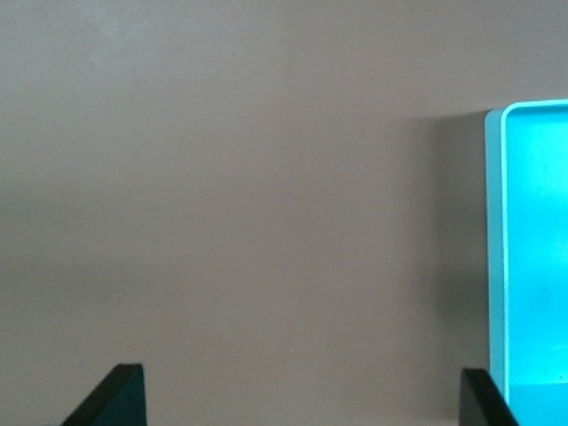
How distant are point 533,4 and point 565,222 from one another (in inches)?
8.67

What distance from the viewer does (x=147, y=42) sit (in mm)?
545

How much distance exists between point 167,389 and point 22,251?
8.55 inches

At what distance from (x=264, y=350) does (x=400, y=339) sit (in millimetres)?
149

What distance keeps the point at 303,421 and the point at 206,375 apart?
12.0 cm

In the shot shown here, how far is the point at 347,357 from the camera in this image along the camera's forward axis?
0.589 meters

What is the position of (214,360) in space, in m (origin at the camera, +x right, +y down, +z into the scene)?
(-0.074, 0.161, 0.611)

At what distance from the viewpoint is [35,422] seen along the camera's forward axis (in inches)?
25.94

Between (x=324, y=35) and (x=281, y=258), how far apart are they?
0.766 feet

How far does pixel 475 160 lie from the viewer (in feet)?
1.720

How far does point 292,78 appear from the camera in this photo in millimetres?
532

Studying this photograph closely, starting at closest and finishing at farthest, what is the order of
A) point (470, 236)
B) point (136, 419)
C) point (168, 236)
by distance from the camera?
point (136, 419) → point (470, 236) → point (168, 236)

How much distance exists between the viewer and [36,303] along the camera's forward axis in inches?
24.60

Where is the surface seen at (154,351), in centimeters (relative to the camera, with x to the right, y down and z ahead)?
(-14.0, 15.2, 61.9)

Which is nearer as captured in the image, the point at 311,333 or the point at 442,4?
the point at 442,4

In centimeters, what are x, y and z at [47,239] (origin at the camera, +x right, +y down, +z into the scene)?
(-25.1, 2.7, 60.6)

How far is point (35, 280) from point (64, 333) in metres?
0.066

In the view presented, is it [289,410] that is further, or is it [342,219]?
[289,410]

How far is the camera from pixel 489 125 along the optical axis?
0.482 meters

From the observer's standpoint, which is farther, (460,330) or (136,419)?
(460,330)

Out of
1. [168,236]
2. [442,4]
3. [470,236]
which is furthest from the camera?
[168,236]

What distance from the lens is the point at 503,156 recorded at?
42.5 cm

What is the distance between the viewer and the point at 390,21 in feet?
1.663
